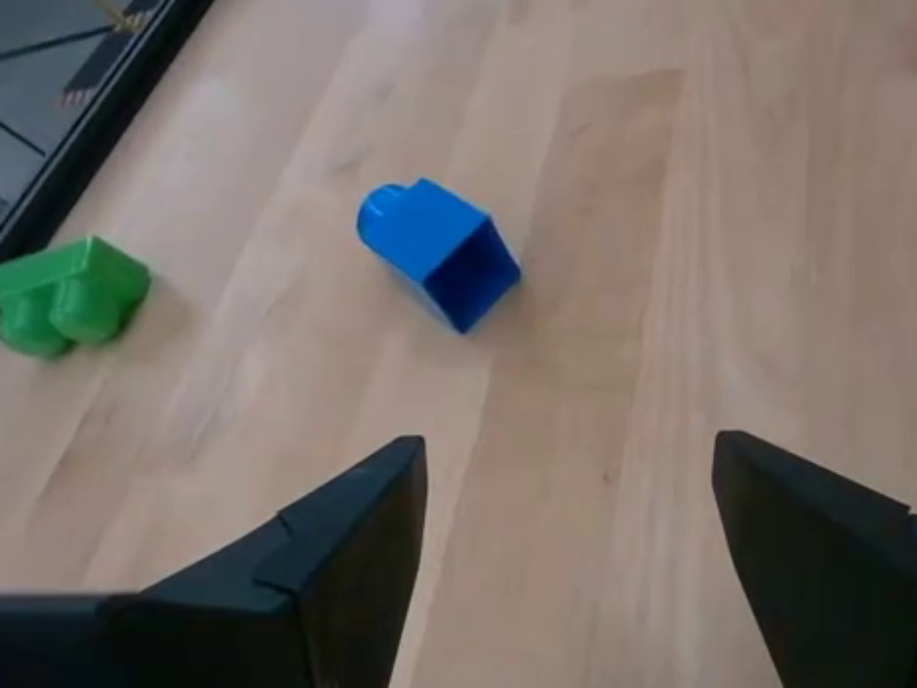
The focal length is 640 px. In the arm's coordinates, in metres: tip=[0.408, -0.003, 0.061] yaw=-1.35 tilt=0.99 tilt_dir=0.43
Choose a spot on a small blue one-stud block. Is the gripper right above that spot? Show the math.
Small blue one-stud block: at (427, 230)
Where the gripper would land: (634, 583)
Offset right in the image ≈ -0.049 m
Offset up in the image ≈ 0.109 m
Image right, in the arm's axes = (cos(yaw), sin(yaw)) = (cos(-1.35), sin(-1.35)) = (0.219, -0.976)
Image up, in the arm's axes = (-sin(yaw), cos(yaw)) = (0.976, 0.219)
Move = offset right × image right + offset up × image up = -0.049 × (0.219, -0.976) + 0.109 × (0.976, 0.219) = (0.096, 0.072) m
New position = tip + move = (0.408, -0.003) + (0.096, 0.072) = (0.504, 0.069) m
Length of the move = √(0.096² + 0.072²) = 0.120 m
Lined up (within 0.02 m)? 0.120 ≥ 0.02, so no
